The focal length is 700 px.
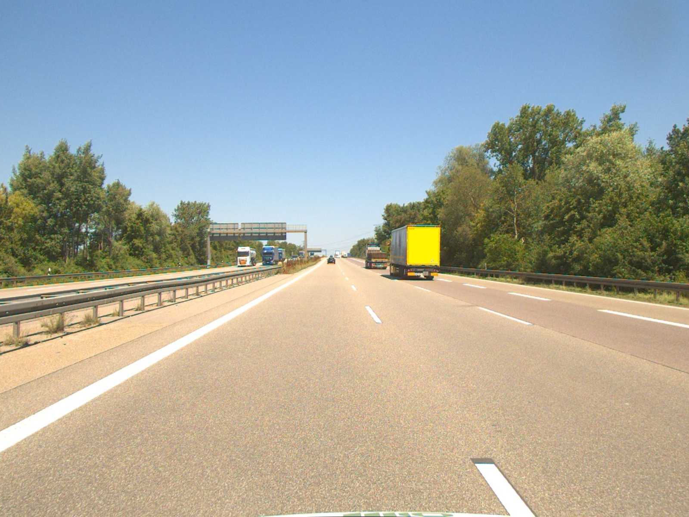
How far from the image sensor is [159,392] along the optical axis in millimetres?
7984

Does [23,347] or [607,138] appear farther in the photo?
[607,138]

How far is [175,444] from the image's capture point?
5735 mm

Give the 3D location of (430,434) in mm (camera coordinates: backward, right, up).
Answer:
(-6130, 759, -1480)

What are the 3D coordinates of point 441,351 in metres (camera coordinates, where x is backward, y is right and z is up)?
(-11.74, 1.64, -1.50)

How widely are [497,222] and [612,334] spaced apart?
54.6 meters

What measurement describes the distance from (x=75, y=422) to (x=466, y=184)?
75.2m

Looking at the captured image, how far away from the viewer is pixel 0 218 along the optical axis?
5992cm

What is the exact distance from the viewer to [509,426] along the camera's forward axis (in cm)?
648

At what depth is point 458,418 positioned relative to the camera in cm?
671

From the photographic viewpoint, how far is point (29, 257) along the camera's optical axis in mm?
65374

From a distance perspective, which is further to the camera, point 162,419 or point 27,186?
point 27,186

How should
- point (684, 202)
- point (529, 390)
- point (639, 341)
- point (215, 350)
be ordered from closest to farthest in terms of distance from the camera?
point (529, 390) → point (215, 350) → point (639, 341) → point (684, 202)

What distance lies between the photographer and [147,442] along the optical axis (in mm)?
5802

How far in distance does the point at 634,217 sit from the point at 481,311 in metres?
25.4

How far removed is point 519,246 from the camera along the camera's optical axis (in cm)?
6159

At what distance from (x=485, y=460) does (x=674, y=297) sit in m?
25.6

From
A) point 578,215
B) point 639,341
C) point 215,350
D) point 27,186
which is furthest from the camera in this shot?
point 27,186

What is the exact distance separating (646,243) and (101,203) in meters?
59.8

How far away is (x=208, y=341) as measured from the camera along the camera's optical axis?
1279cm

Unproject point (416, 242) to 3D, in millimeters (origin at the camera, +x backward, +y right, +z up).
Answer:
(-52484, 5462, 1136)

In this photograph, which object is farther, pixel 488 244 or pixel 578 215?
pixel 488 244

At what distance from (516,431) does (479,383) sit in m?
2.50
